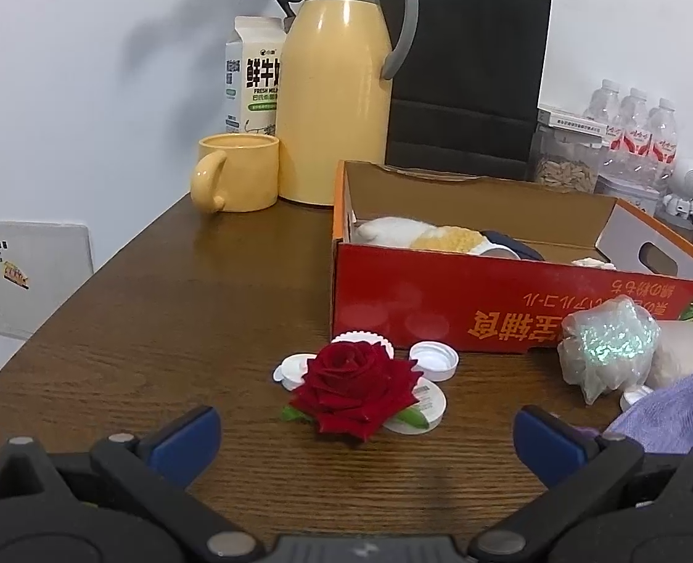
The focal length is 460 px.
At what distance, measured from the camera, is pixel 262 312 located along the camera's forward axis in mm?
325

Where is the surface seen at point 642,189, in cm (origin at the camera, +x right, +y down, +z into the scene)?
(47.4, -15.3, 62.2)

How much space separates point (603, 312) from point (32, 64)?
1.046 metres

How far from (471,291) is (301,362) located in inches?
4.26

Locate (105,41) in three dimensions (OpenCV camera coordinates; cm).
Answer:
(-45.9, -45.5, 69.8)

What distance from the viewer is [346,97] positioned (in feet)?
1.613

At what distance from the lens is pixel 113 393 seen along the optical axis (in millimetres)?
234

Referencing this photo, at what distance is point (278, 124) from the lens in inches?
21.00

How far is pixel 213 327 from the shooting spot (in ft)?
0.995

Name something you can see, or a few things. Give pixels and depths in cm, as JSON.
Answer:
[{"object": "milk carton", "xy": [255, 68], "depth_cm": 55.4}, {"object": "yellow thermos jug", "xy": [336, 88], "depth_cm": 48.6}, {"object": "red rose", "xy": [355, 387], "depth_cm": 20.8}, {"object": "yellow mug", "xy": [238, 180], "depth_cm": 49.3}, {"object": "black paper bag", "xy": [465, 75], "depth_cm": 60.2}, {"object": "wooden table", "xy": [223, 304], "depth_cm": 33.1}]

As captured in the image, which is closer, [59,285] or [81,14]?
[81,14]

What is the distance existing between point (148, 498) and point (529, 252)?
14.19 inches

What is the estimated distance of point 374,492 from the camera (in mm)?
193

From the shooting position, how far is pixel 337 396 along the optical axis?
209 millimetres

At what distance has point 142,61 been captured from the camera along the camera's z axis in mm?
717

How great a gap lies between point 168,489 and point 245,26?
618mm

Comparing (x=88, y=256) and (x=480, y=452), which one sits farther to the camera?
(x=88, y=256)

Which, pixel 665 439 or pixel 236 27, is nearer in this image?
pixel 665 439
